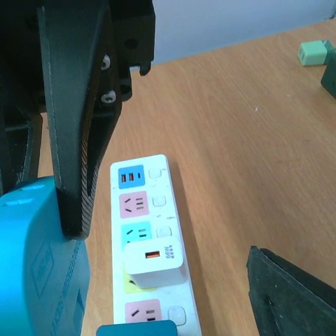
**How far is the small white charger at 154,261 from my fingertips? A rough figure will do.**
around 6 inches

